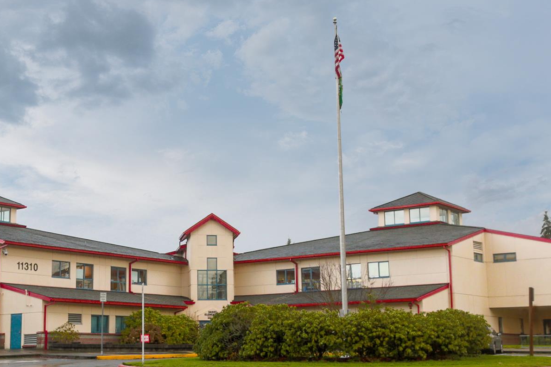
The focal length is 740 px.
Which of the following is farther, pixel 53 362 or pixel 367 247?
pixel 367 247

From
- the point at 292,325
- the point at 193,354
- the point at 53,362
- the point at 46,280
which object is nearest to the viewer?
the point at 292,325

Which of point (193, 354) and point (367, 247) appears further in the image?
point (367, 247)

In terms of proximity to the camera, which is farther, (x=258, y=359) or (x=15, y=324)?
(x=15, y=324)

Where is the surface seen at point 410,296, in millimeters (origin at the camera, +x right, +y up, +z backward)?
(7954, -6650, -43794)

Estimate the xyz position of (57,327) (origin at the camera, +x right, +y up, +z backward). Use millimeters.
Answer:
(-12556, -8293, -42641)

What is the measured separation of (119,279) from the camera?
164 ft

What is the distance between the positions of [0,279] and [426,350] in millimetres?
27545

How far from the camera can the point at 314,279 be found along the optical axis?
5049cm

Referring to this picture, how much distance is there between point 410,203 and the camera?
179 ft

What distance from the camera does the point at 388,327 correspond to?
24177mm

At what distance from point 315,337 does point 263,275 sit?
28729mm

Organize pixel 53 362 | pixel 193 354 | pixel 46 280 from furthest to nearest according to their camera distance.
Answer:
pixel 46 280
pixel 193 354
pixel 53 362

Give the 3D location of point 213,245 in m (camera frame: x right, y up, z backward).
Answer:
(-4.33, -4.36, -52.23)

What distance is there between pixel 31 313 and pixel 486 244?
1140 inches

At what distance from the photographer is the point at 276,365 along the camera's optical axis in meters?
22.4

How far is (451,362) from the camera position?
23310 mm

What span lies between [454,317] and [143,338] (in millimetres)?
10808

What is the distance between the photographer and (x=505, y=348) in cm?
4256

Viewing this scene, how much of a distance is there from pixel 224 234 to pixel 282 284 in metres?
5.39

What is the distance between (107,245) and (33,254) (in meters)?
10.2

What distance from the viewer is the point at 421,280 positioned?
46405 millimetres

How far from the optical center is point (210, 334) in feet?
87.6
